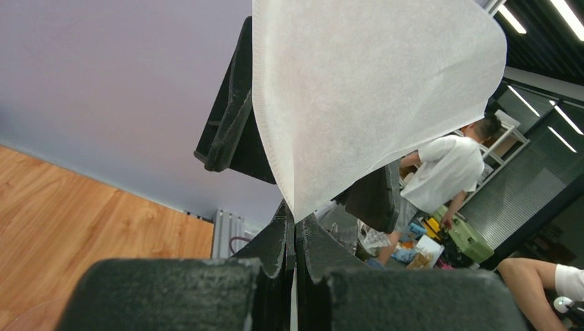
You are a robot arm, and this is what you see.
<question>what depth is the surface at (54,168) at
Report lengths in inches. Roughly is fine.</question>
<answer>Roughly 26 inches from the viewpoint.</answer>
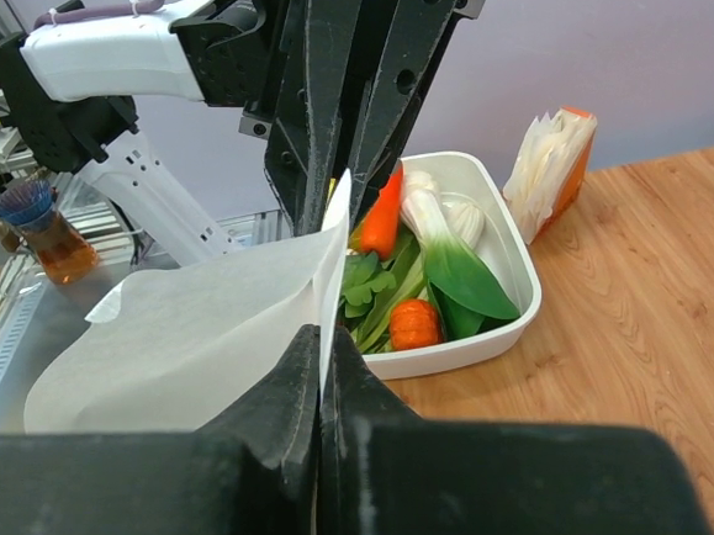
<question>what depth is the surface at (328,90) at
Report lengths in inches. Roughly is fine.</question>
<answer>Roughly 8 inches from the viewpoint.</answer>
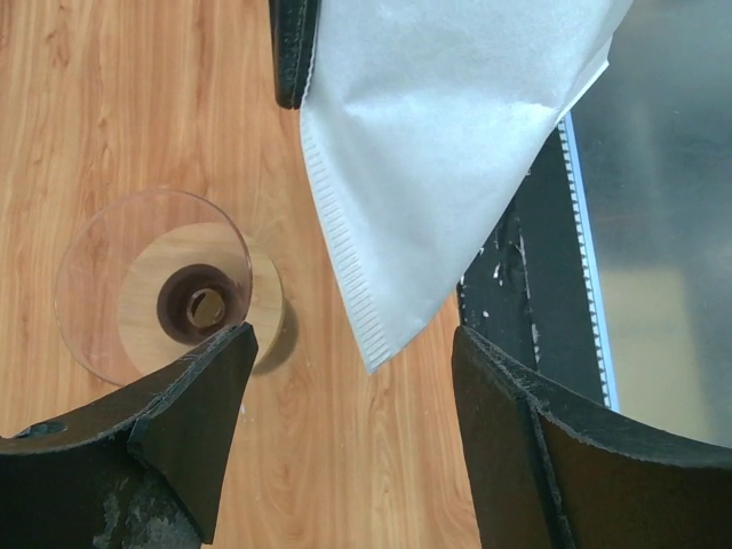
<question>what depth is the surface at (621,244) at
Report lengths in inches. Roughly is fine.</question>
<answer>Roughly 19 inches from the viewpoint.</answer>
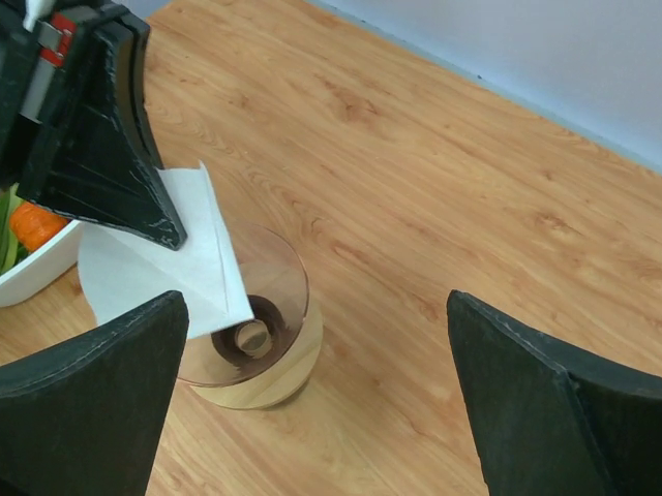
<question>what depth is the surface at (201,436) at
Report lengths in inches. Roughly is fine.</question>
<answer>Roughly 18 inches from the viewpoint.</answer>
